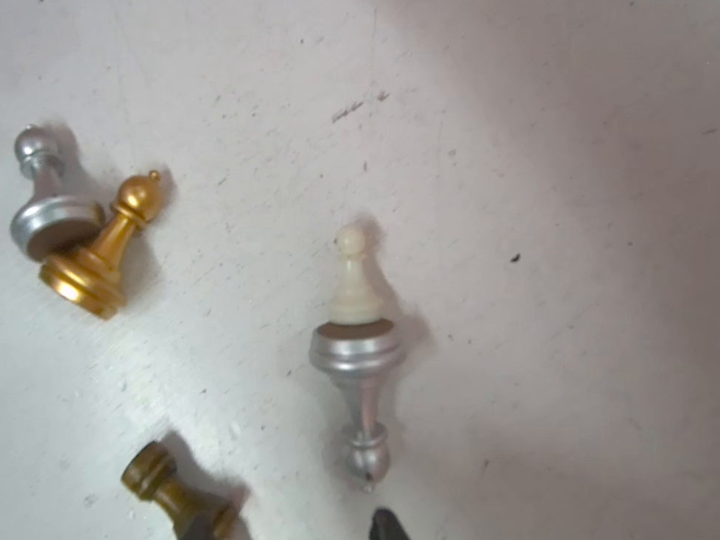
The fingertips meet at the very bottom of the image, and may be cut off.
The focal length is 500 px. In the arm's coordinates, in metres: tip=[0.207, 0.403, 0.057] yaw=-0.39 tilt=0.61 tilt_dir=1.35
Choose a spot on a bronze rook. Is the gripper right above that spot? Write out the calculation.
Bronze rook: at (168, 483)
Where the gripper would land: (317, 470)
Offset right in the picture ≈ -0.040 m
Offset up in the picture ≈ -0.002 m
Picture right, in the arm's axes = (cos(yaw), sin(yaw)) = (cos(-0.39), sin(-0.39)) = (0.925, -0.380)
Picture up, in the arm's axes = (-sin(yaw), cos(yaw)) = (0.380, 0.925)
Move = offset right × picture right + offset up × picture up = -0.040 × (0.925, -0.380) + (-0.002) × (0.380, 0.925) = (-0.038, 0.013) m
Target = tip + move = (0.207, 0.403) + (-0.038, 0.013) = (0.169, 0.416) m
Length of the move = √((-0.038)² + 0.013²) = 0.040 m
Lined up (within 0.02 m)? 0.040 ≥ 0.02, so no
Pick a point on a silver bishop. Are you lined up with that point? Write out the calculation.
Silver bishop: at (359, 380)
Where the gripper would land: (317, 470)
Offset right in the picture ≈ 0.012 m
Offset up in the picture ≈ 0.026 m
Picture right, in the arm's axes = (cos(yaw), sin(yaw)) = (cos(-0.39), sin(-0.39)) = (0.925, -0.380)
Picture up, in the arm's axes = (-sin(yaw), cos(yaw)) = (0.380, 0.925)
Move = offset right × picture right + offset up × picture up = 0.012 × (0.925, -0.380) + 0.026 × (0.380, 0.925) = (0.021, 0.019) m
Target = tip + move = (0.207, 0.403) + (0.021, 0.019) = (0.228, 0.422) m
Length of the move = √(0.021² + 0.019²) = 0.028 m
Lined up (within 0.02 m)? 0.028 ≥ 0.02, so no
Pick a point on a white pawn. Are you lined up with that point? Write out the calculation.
White pawn: at (354, 282)
Where the gripper would land: (317, 470)
Offset right in the picture ≈ 0.011 m
Offset up in the picture ≈ 0.049 m
Picture right, in the arm's axes = (cos(yaw), sin(yaw)) = (cos(-0.39), sin(-0.39)) = (0.925, -0.380)
Picture up, in the arm's axes = (-sin(yaw), cos(yaw)) = (0.380, 0.925)
Move = offset right × picture right + offset up × picture up = 0.011 × (0.925, -0.380) + 0.049 × (0.380, 0.925) = (0.029, 0.041) m
Target = tip + move = (0.207, 0.403) + (0.029, 0.041) = (0.236, 0.444) m
Length of the move = √(0.029² + 0.041²) = 0.050 m
Lined up (within 0.02 m)? 0.050 ≥ 0.02, so no
